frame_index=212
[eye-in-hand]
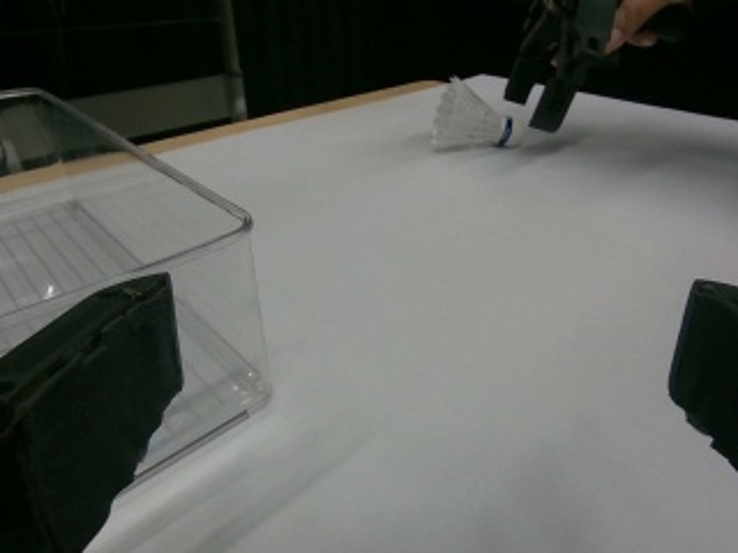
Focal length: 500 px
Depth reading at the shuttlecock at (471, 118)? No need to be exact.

around 42 cm

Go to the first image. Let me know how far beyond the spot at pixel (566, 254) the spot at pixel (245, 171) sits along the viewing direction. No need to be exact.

around 10 cm

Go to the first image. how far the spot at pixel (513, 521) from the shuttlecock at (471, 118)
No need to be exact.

around 34 cm

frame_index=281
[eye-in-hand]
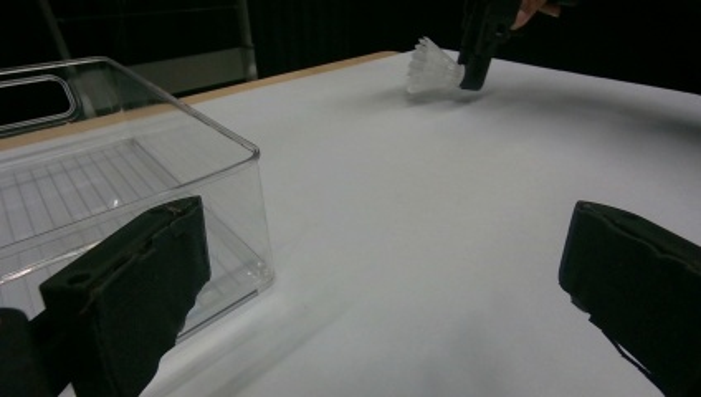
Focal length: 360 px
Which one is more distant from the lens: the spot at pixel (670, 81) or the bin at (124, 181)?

the spot at pixel (670, 81)

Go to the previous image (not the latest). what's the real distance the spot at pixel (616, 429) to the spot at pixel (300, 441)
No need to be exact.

around 12 cm

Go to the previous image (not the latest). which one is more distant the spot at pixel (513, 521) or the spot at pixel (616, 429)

the spot at pixel (616, 429)

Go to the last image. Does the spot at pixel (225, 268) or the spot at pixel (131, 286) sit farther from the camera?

the spot at pixel (225, 268)

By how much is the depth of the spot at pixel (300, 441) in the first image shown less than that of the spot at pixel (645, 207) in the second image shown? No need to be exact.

8 cm

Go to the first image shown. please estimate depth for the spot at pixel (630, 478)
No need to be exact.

around 17 cm

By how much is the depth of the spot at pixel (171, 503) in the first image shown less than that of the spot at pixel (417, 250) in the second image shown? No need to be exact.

6 cm

